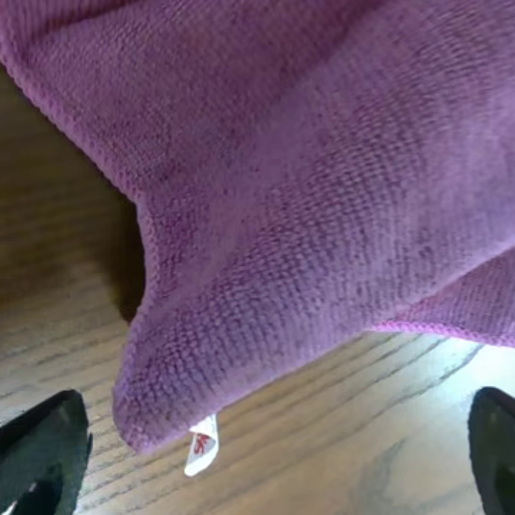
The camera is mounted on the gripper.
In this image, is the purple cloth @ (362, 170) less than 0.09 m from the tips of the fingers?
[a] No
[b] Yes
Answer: [b]
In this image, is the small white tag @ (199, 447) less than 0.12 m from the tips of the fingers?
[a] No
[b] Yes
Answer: [b]
